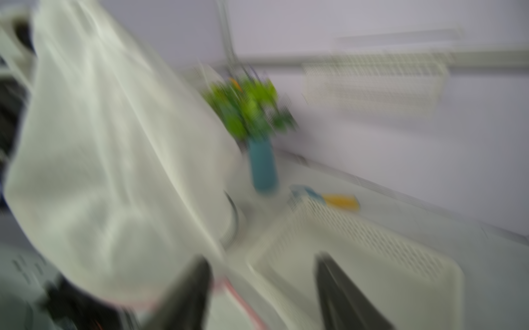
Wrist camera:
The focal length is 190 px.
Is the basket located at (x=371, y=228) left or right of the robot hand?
right

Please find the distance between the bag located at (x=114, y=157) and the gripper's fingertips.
~4.6 inches

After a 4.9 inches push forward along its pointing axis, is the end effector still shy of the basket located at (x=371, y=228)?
yes

